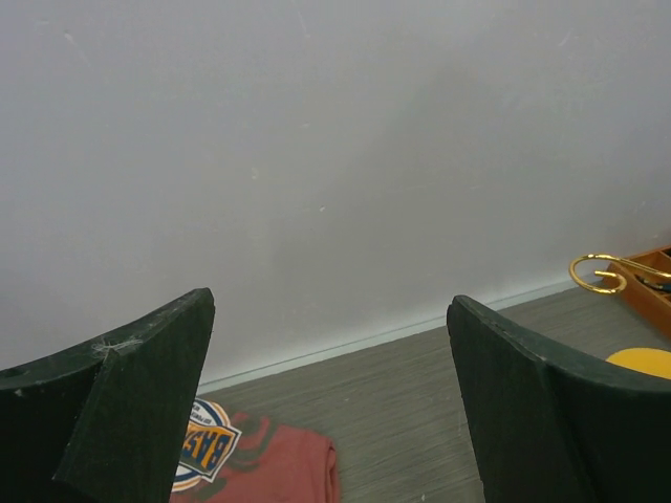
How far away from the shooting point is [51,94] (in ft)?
1.099

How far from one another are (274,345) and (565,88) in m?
0.491

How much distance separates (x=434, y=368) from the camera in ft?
1.862

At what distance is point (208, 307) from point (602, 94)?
548 mm

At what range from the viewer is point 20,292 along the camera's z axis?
1.403 ft

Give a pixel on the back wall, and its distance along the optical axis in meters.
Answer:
(336, 157), 0.442 meters

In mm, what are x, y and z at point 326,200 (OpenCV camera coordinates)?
(-10, -60, 470)

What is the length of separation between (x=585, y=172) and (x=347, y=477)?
502 millimetres

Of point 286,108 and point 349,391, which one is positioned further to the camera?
point 349,391

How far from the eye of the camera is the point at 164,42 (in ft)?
1.104

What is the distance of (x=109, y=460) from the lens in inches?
3.22

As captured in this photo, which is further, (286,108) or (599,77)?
(599,77)

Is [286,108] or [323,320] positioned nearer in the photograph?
[286,108]

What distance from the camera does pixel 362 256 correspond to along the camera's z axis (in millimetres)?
534

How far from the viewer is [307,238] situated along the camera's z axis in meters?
0.493

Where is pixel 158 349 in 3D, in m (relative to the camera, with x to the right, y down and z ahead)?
(-0.045, 0.024, 0.104)

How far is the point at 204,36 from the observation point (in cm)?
34.2

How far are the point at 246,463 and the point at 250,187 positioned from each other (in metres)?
0.310
